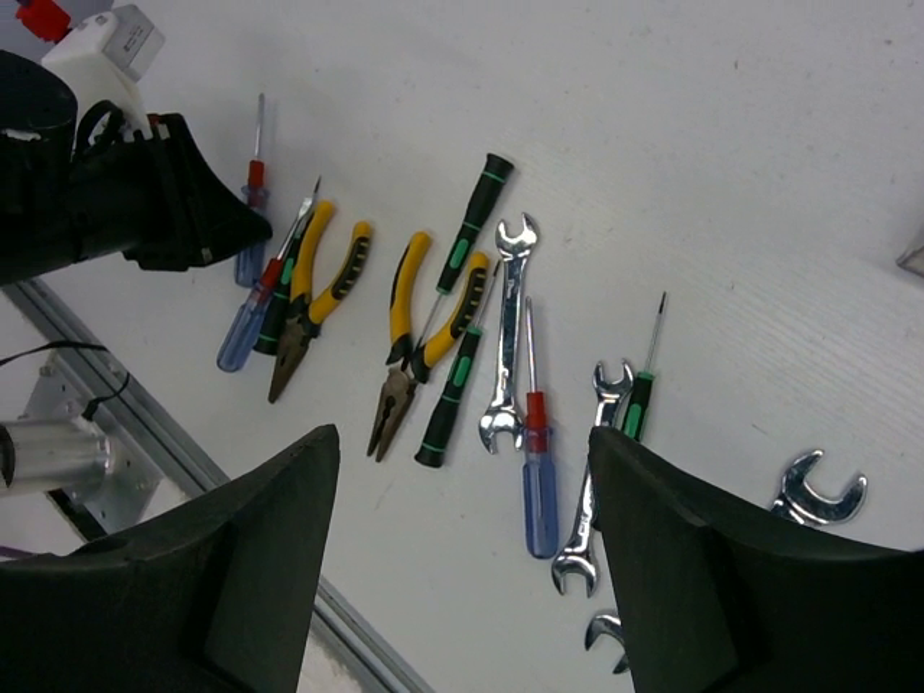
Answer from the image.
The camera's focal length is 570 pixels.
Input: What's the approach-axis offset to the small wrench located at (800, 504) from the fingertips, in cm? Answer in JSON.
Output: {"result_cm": 5.7}
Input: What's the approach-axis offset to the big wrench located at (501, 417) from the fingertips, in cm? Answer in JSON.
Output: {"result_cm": 13.3}
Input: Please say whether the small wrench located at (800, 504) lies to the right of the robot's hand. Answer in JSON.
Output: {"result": true}
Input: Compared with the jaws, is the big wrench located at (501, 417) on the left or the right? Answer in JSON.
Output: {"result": "right"}
